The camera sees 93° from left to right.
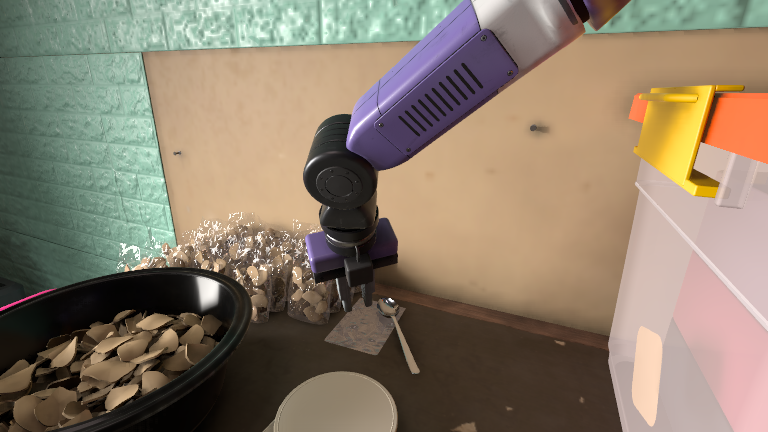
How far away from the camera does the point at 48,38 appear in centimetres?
102.4

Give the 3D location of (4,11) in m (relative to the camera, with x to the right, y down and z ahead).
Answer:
(-1.105, -0.595, 1.067)

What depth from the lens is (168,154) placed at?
3.200 feet

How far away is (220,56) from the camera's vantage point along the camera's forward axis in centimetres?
81.5

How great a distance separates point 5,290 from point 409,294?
5.019 feet

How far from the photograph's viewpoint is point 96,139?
1.07 m

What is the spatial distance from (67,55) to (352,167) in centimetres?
115.7

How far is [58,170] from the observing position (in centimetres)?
120.0

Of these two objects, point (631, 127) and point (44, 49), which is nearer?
point (631, 127)

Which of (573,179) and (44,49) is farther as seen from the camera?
(44,49)

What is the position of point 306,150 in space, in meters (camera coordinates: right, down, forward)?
(-0.168, -0.142, 0.797)

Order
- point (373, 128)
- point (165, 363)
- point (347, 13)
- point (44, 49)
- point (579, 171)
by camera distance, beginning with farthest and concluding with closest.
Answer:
point (44, 49) → point (347, 13) → point (579, 171) → point (165, 363) → point (373, 128)

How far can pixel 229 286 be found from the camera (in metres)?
0.56

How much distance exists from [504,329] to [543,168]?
11.56 inches

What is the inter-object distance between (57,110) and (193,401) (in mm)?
1155

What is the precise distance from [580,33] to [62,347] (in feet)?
2.24

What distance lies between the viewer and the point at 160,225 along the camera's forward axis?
1.07 metres

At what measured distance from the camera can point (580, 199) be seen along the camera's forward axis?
60.9cm

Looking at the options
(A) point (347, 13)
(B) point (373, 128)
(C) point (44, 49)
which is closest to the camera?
(B) point (373, 128)

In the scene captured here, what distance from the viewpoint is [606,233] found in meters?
0.61

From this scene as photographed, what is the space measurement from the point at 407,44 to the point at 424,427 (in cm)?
60.0

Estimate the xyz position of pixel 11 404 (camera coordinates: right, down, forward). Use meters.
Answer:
(-0.423, 0.214, 0.416)
